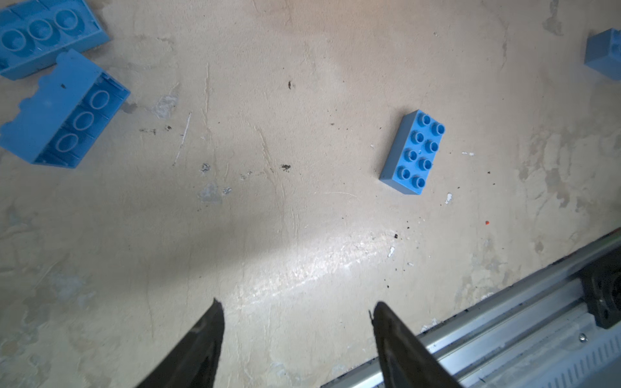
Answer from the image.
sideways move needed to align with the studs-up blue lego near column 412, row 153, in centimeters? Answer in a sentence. The lateral offset of the studs-up blue lego near column 412, row 153 from the gripper fingertips is 9.6 centimeters to the right.
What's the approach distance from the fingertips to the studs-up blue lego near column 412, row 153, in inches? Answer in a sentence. The along-axis distance from the fingertips to the studs-up blue lego near column 412, row 153 works out to 4.6 inches.
